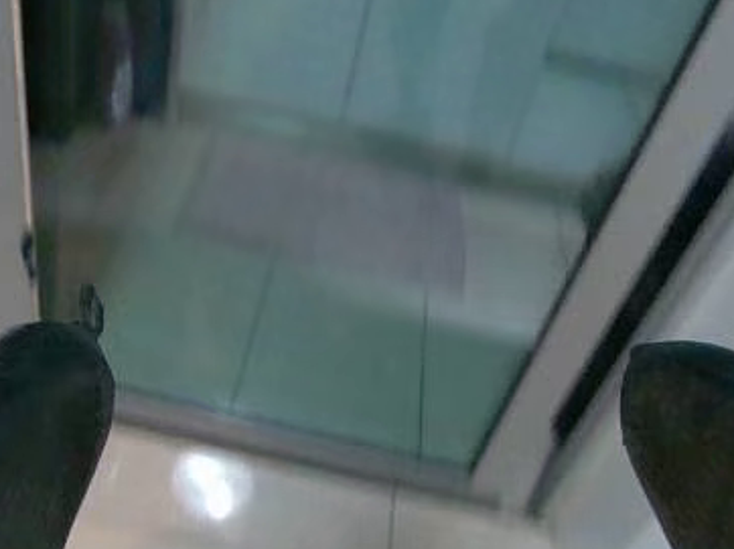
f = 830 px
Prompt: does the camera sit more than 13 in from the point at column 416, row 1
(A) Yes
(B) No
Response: (A)

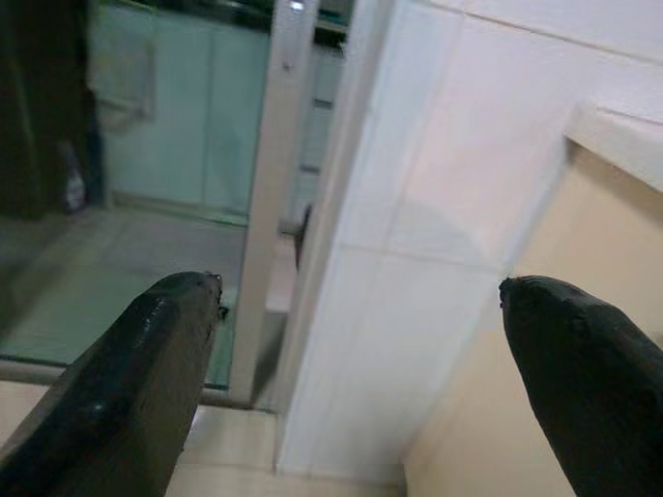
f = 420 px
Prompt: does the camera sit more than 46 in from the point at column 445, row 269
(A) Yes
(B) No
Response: (B)

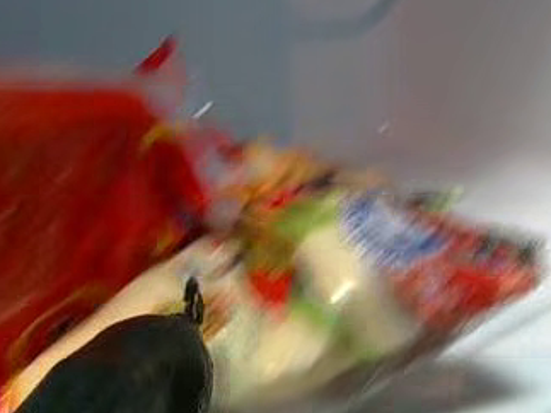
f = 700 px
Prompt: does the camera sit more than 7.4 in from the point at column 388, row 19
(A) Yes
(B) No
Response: (A)

